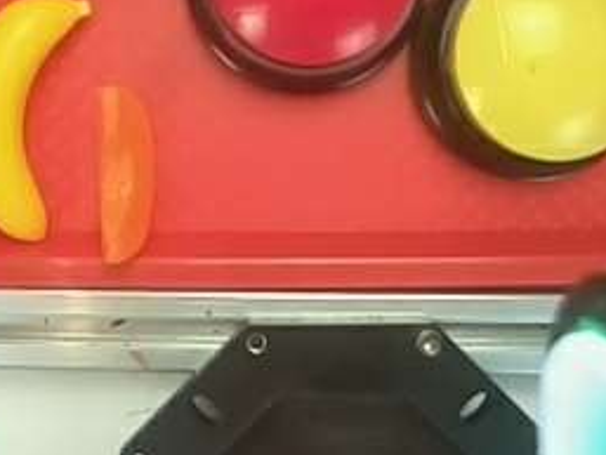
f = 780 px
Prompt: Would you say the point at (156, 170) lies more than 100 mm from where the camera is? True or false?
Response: true

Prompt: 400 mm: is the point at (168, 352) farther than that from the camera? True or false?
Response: false

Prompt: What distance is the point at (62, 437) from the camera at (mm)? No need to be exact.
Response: 304 mm

